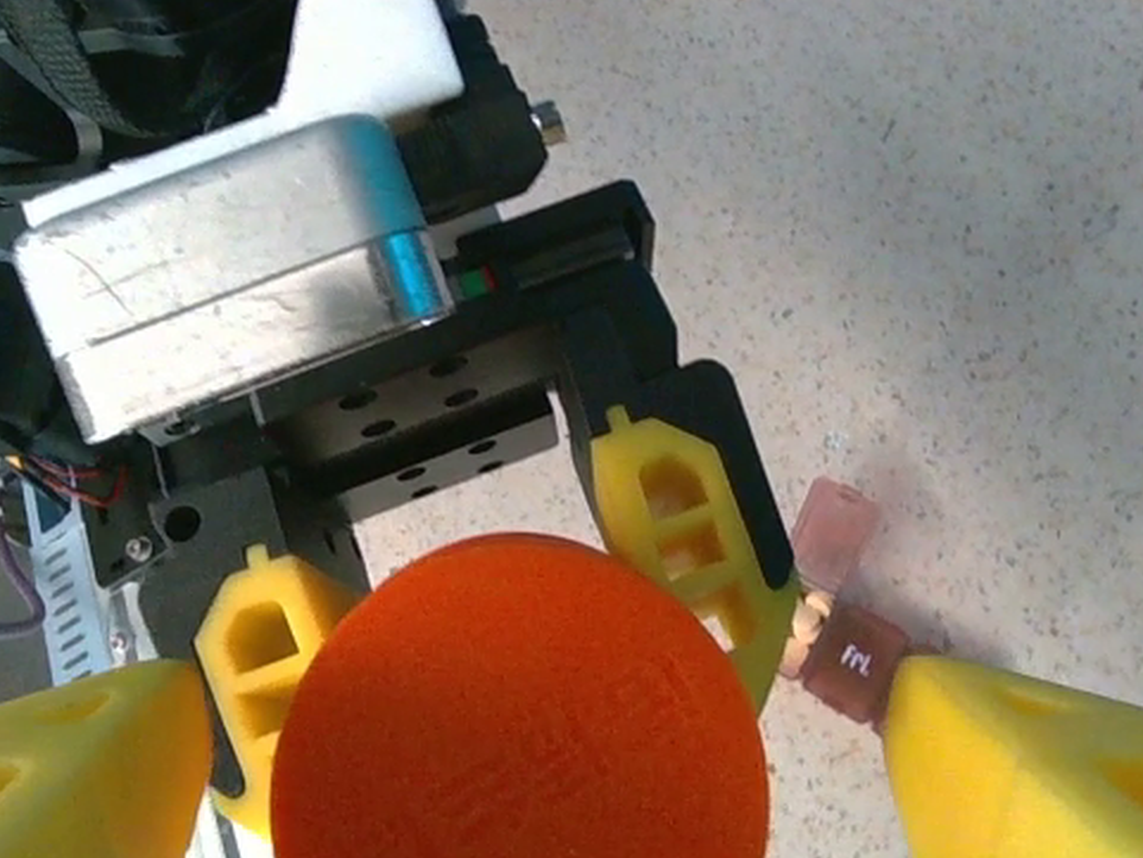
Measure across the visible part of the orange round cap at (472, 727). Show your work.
Actual size ~ 4.5 cm
Edges: (286, 727), (756, 727)
Size in the image = 756 - 286 = 470 px
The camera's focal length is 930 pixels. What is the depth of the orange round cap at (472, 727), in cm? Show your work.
Distance from the camera = focal length * actual size / size in the image = 930 * 4.5 / 470 = 8.9 cm
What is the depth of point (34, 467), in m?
0.51
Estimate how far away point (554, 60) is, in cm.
53.4
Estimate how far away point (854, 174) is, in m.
0.44
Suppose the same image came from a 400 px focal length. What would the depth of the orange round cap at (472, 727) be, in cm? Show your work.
Distance from the camera = focal length * actual size / size in the image = 400 * 4.5 / 470 = 3.8 cm
